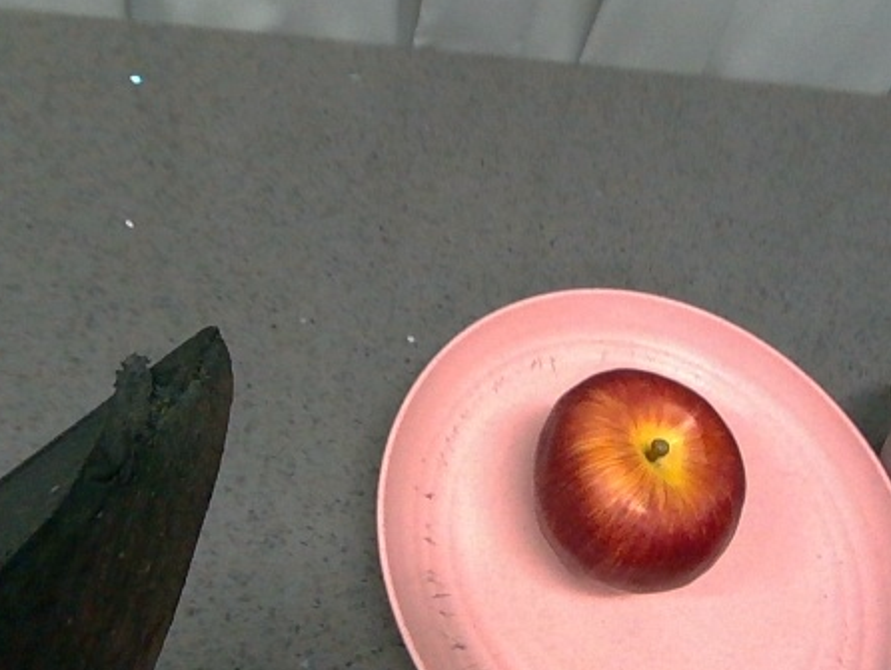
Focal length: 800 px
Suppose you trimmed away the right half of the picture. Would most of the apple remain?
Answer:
no
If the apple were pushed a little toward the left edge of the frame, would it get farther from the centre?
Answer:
no
